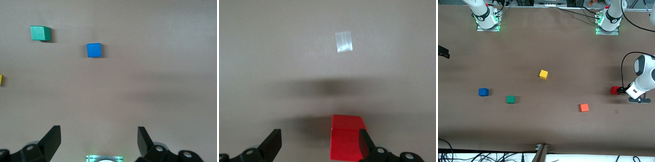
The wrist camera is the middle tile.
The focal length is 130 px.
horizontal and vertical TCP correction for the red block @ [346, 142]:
1.3 inches to the right, then 0.7 inches down.
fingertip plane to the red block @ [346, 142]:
0.4 inches.
